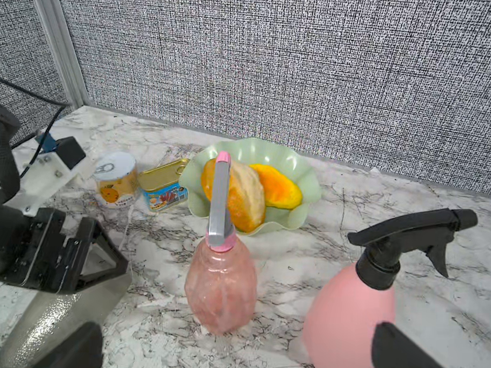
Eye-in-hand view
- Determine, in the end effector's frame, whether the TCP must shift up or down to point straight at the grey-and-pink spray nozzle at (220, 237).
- Down
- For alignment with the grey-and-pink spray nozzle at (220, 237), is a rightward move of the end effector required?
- Nope
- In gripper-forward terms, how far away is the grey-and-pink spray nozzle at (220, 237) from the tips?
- About 14.4 cm
